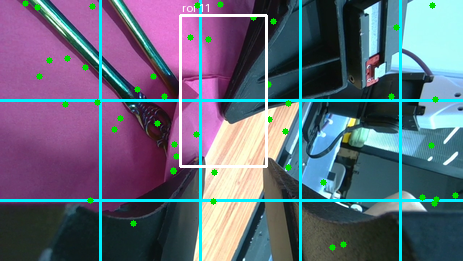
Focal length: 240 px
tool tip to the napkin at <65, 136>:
90 millimetres
